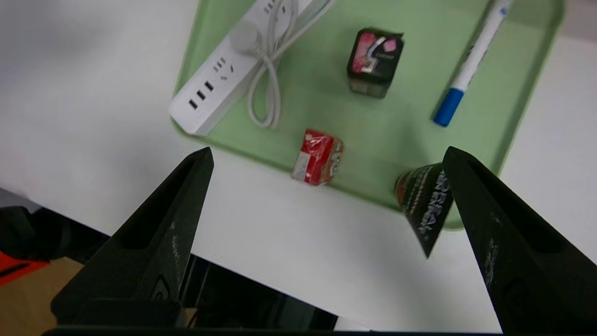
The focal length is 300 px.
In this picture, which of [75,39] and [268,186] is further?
[75,39]

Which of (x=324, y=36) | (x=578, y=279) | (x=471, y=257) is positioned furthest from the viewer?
(x=324, y=36)

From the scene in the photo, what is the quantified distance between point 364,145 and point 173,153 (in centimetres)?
24.2

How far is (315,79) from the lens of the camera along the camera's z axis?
14.14 inches

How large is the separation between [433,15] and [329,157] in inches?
8.38

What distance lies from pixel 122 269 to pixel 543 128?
39.2cm

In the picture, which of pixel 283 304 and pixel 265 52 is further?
pixel 283 304

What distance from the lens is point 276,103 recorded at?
336 millimetres

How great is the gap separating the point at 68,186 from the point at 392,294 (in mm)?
459

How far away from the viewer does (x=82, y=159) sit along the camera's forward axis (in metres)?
0.42

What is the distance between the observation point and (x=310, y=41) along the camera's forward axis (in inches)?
14.21

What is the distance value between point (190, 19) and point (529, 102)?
41.2 cm

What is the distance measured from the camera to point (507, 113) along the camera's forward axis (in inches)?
12.67

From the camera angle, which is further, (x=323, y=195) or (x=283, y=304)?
(x=283, y=304)

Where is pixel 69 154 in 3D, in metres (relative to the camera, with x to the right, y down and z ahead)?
(-0.327, -0.025, 0.426)

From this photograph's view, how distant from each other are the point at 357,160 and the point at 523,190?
17.7 centimetres

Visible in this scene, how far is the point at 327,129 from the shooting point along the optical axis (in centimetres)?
35.6

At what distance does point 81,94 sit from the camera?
42.2 centimetres

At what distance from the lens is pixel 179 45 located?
1.297 ft

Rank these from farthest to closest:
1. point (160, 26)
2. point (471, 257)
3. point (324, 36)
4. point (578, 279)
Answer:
point (160, 26)
point (324, 36)
point (471, 257)
point (578, 279)

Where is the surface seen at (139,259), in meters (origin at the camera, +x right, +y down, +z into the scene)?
(-0.040, 0.021, 0.074)

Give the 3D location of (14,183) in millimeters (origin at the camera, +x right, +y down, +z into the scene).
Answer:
(-424, 17, 446)

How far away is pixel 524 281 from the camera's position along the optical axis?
0.08 metres
